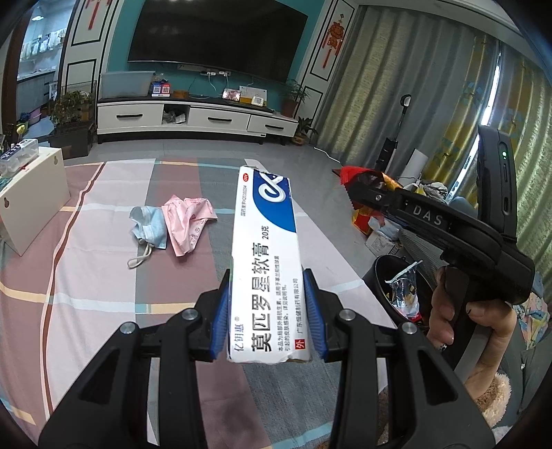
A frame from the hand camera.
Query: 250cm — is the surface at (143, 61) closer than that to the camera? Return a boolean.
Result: true
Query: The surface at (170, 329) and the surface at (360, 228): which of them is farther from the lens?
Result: surface at (360, 228)
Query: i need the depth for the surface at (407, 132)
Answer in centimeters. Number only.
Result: 164.5
